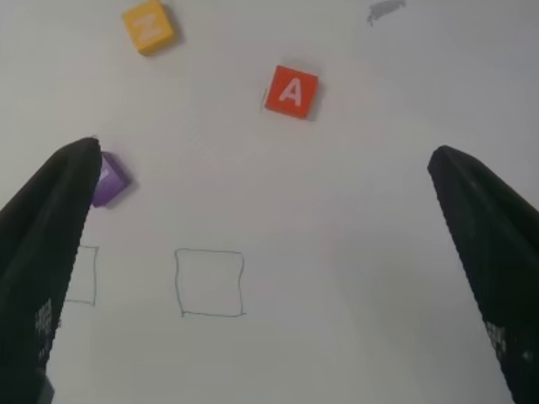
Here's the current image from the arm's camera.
[INFO] the cube at x=295, y=83 camera depth: 30.9 centimeters
[INFO] required jaw opening for the pen-drawn square at x=210, y=269: 4.8 centimeters
[INFO] true width of the block at x=148, y=25: 2.8 centimeters
[INFO] width (the cube at x=295, y=83): 3.1 centimeters
